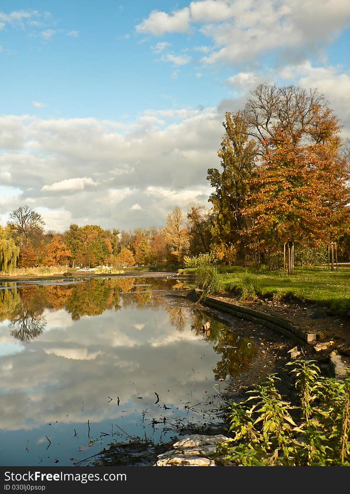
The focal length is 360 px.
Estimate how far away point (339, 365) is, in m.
4.58
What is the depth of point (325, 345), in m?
5.86
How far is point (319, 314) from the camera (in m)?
7.64
